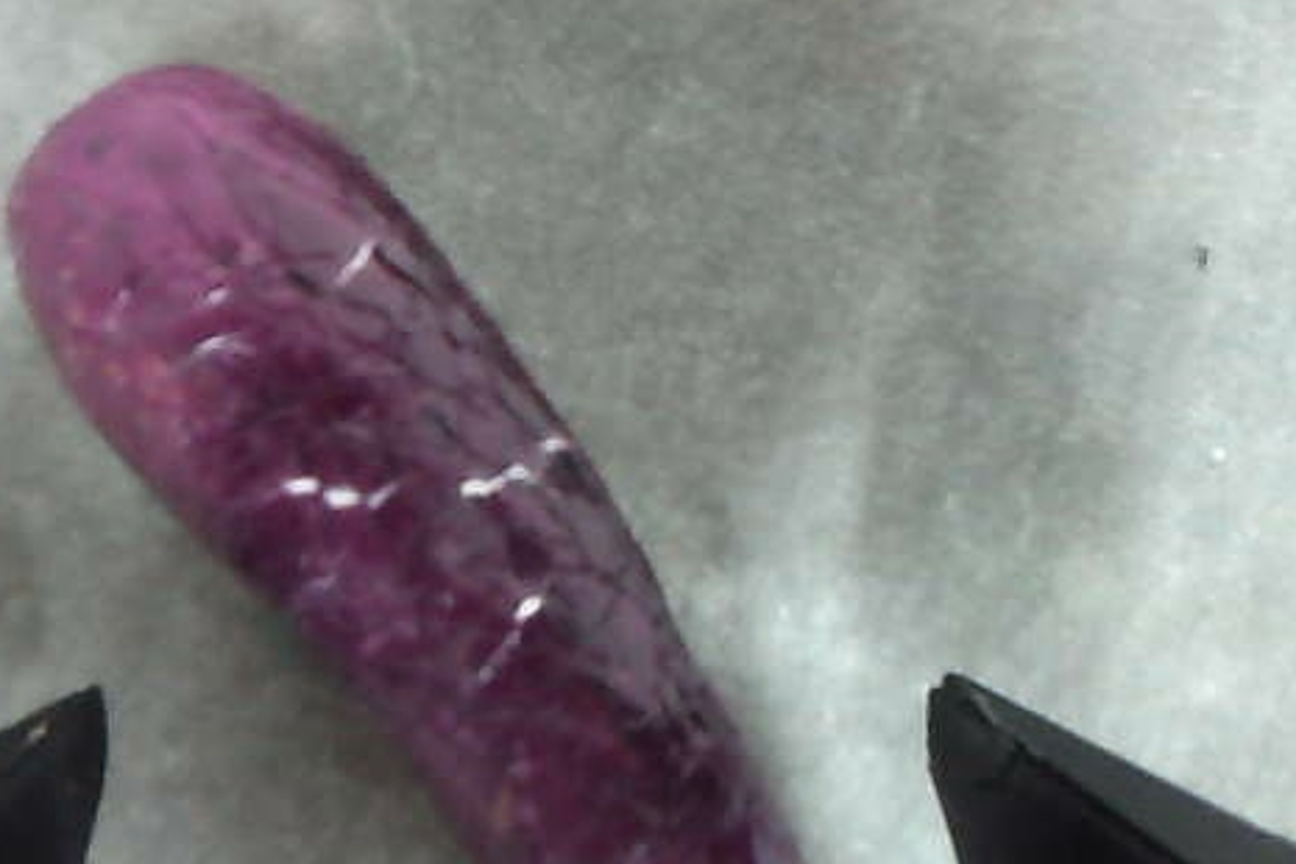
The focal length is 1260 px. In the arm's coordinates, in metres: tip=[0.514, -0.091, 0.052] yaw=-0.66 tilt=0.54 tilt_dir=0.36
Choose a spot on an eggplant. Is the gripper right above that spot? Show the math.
Eggplant: pixel (422, 578)
Going straight down, the gripper lands at: (522, 724)
Offset right in the image ≈ -0.013 m
Offset up in the image ≈ 0.015 m
Image right, in the arm's axes = (cos(yaw), sin(yaw)) = (cos(-0.66), sin(-0.66)) = (0.790, -0.613)
Image up, in the arm's axes = (-sin(yaw), cos(yaw)) = (0.613, 0.790)
Move = offset right * image right + offset up * image up = -0.013 * (0.790, -0.613) + 0.015 * (0.613, 0.790) = (-0.001, 0.020) m
Target = tip + move = (0.514, -0.091) + (-0.001, 0.020) = (0.513, -0.071) m
Distance to move = sqrt((-0.001)^2 + 0.020^2) = 0.02002 m
Lined up (within 0.02 m)? 0.02002 >= 0.02, so no
